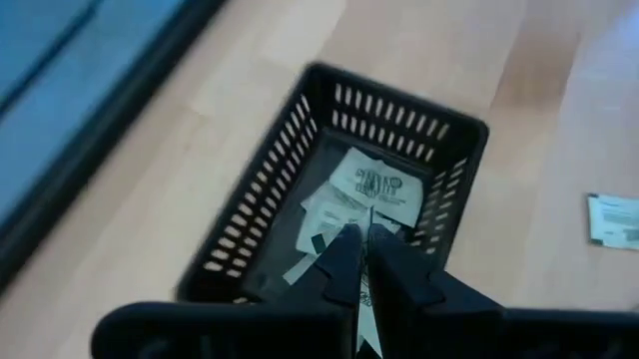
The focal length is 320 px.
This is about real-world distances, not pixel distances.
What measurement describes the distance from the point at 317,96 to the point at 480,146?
0.337 feet

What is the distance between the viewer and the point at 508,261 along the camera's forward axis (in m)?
0.205

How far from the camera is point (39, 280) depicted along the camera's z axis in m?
0.208

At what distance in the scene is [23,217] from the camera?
0.683 ft

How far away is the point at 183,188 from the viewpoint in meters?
0.228

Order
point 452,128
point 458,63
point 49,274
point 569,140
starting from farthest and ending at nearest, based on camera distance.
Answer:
point 458,63, point 569,140, point 49,274, point 452,128

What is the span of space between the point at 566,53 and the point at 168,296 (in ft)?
1.145

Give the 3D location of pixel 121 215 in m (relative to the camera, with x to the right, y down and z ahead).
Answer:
(-0.139, 0.023, 0.222)

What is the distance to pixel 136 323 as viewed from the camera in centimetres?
3.6

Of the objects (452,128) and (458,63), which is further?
(458,63)

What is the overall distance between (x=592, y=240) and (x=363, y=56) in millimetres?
208

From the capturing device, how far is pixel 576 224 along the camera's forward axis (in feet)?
0.694

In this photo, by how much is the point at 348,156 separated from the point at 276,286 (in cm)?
9.8

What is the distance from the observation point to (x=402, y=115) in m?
0.197

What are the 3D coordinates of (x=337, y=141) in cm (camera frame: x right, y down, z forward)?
(1.1, -3.0, 23.4)

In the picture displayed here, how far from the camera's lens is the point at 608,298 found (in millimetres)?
196

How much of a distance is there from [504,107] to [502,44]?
0.201ft

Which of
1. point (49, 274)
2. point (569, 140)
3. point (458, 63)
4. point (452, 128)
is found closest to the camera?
point (452, 128)

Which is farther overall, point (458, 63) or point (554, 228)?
point (458, 63)

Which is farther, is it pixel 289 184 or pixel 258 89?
pixel 258 89

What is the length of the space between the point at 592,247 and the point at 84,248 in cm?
33.4

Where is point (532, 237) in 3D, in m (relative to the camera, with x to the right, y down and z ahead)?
(0.137, 0.036, 0.210)

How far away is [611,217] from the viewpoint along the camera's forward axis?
8.34 inches
